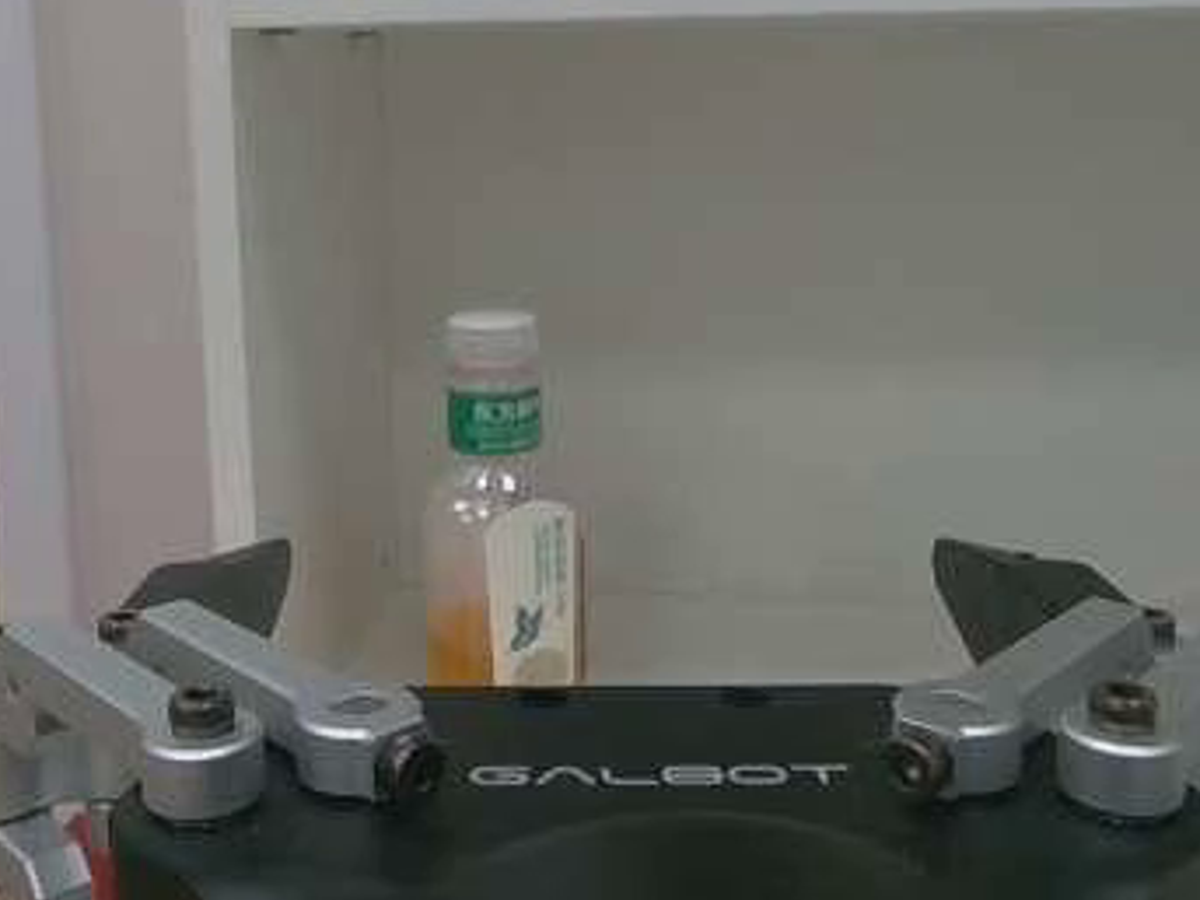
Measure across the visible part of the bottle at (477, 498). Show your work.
True size ~ 4.1 cm
Endpoints: (434, 493), (525, 504)
Size in pixels = sqrt((525 - 434)**2 + (504 - 493)**2) = 92 px
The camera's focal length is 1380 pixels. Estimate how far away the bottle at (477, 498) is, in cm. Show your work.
Distance from the camera = focal length * true size / size in pixels = 1380 * 4.1 / 92 = 61.5 cm
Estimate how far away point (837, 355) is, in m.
0.777
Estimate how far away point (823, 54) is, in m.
0.753
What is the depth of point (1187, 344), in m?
0.750
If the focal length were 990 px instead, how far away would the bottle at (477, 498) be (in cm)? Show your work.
Distance from the camera = focal length * true size / size in pixels = 990 * 4.1 / 92 = 44.1 cm
